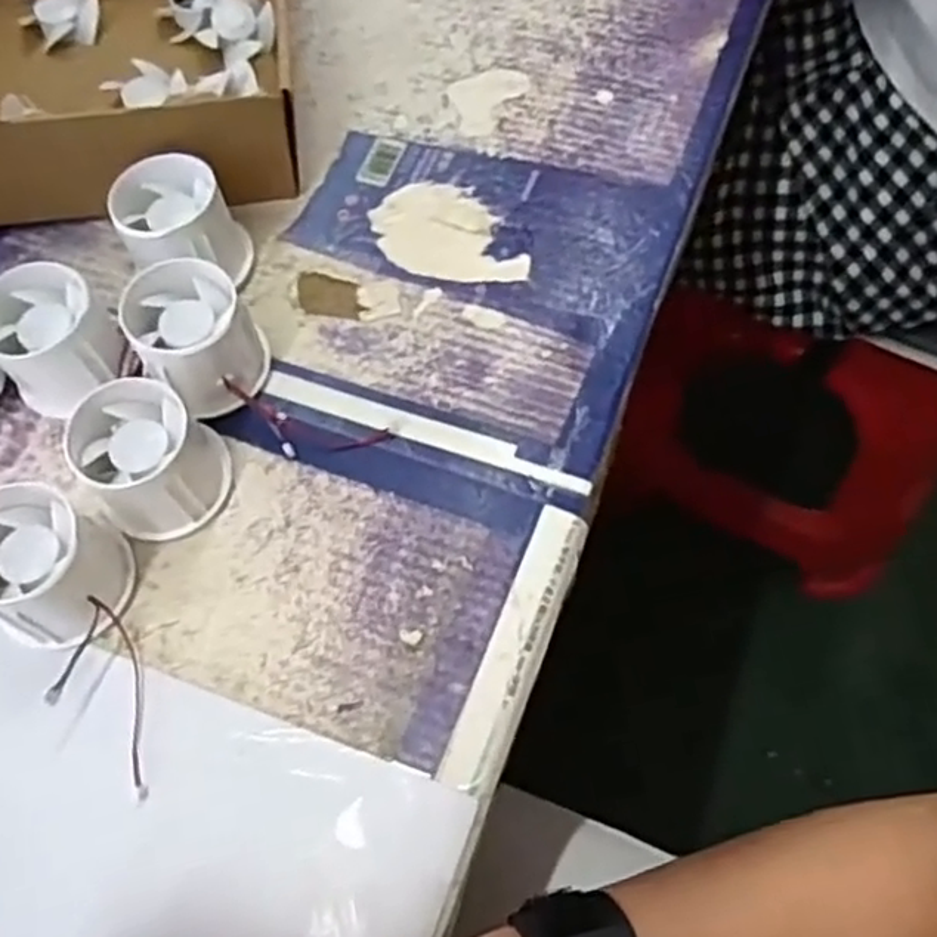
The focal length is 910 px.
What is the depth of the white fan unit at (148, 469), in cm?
38.8
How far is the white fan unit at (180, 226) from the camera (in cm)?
44.4
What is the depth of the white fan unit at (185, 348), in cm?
41.1
